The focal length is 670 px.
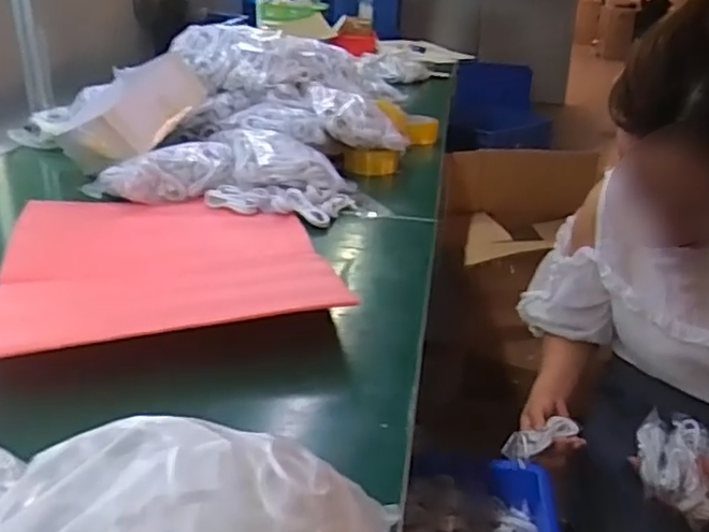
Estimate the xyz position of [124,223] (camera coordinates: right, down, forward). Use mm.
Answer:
(-340, -64, 1017)

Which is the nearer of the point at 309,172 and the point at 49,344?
the point at 49,344

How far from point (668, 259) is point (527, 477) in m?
0.407

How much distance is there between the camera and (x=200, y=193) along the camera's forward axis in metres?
1.144

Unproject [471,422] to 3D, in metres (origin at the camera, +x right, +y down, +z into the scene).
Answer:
(0.281, 0.378, 1.604)

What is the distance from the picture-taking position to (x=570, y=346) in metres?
0.994

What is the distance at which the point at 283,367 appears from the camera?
2.864ft

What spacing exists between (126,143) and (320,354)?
52.5cm

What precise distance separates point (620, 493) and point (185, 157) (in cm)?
83.9

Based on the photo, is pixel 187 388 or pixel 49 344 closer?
pixel 49 344

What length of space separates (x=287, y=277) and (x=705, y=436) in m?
0.533

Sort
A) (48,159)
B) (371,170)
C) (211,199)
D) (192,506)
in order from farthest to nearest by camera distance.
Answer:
(48,159) → (371,170) → (211,199) → (192,506)

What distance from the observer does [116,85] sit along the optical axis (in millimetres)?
1341

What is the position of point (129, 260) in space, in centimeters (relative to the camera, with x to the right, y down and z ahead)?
(-29.1, -0.7, 89.4)

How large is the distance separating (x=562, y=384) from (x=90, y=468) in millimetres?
669

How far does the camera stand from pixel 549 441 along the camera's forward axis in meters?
0.787

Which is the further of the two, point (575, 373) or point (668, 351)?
point (575, 373)

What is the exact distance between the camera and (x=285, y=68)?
4.336ft

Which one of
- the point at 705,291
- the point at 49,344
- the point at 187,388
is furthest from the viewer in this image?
the point at 187,388

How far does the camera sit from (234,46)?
128.6 cm

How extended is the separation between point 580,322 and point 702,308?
187 mm

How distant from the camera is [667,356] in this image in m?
0.819

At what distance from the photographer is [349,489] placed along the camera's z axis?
0.484 metres
